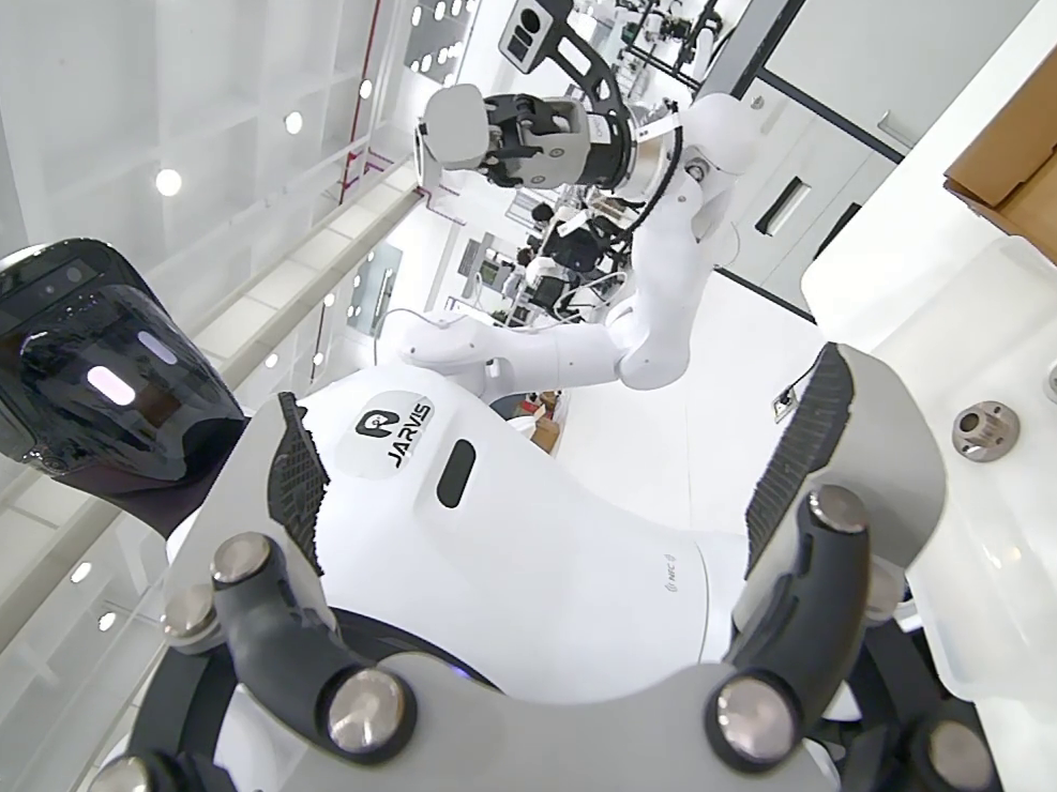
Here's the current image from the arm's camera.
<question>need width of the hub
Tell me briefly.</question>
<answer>About 0.055m, judging by the image.</answer>
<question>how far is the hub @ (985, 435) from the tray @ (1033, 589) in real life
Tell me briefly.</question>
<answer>Close to 0.127m.</answer>
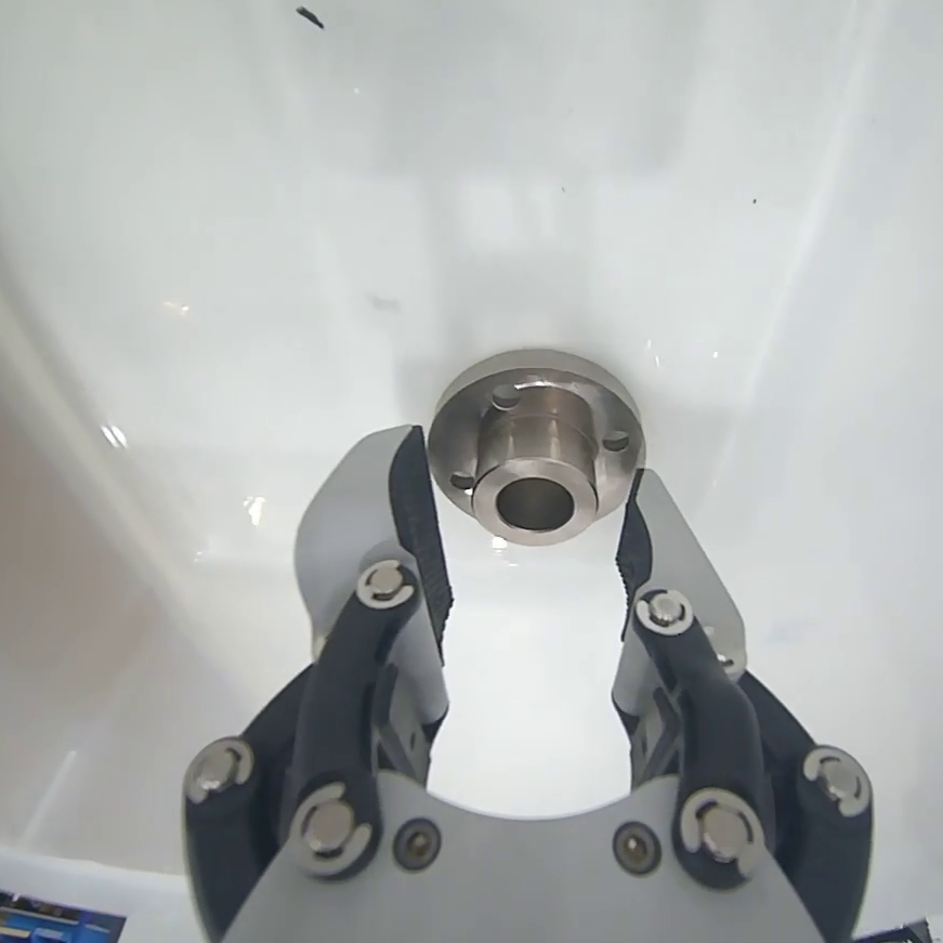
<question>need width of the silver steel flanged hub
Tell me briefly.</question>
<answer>About 0.052m, judging by the image.</answer>
